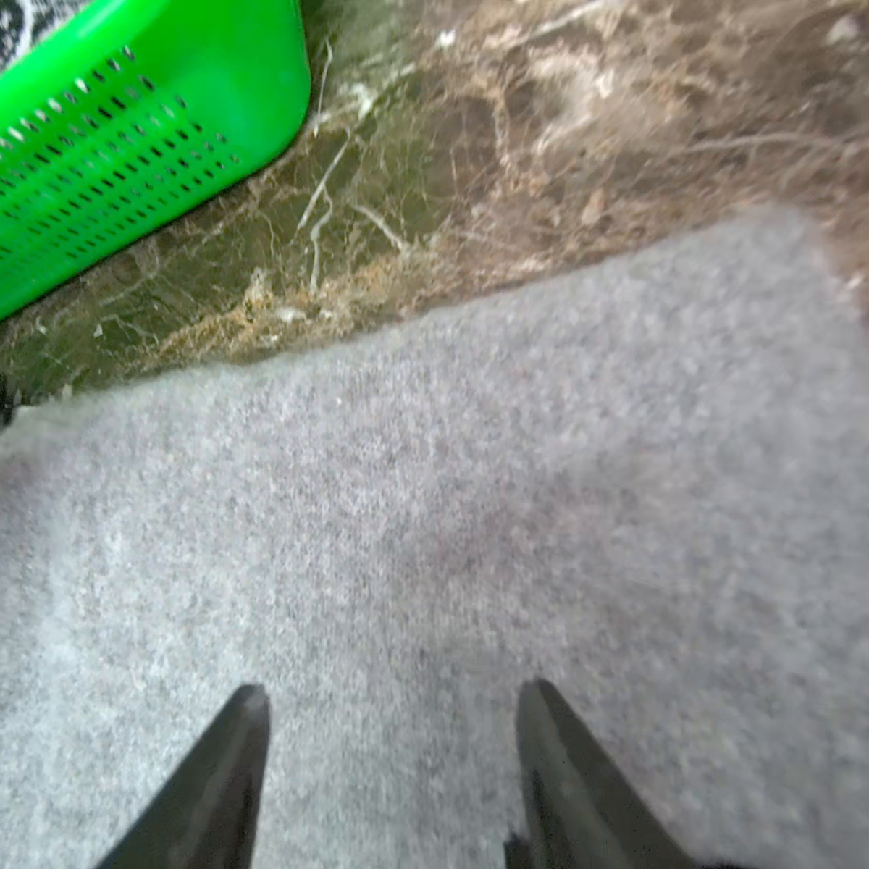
From the end effector fingertips to the green basket @ <156, 101> it is 21.2 cm.
